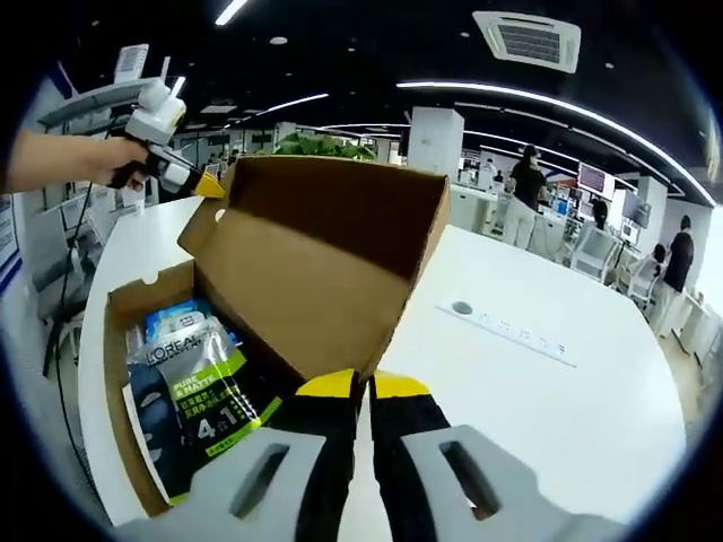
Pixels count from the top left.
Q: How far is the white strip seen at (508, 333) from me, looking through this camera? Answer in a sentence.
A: It's roughly 13 inches from the lens.
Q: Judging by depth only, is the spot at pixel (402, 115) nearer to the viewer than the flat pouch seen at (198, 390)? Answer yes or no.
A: no
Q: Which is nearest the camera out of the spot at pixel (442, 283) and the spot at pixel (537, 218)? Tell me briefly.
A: The spot at pixel (442, 283), it seems.
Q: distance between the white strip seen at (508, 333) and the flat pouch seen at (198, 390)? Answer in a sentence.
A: I'd say 17 inches.
